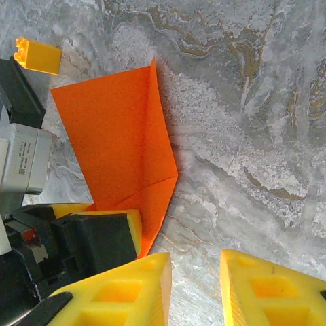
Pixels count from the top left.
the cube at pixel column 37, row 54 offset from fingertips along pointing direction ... 27cm
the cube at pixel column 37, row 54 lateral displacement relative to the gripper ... Left by 19cm
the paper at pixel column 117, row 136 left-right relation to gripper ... Left
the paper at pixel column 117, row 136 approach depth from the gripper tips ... 14cm
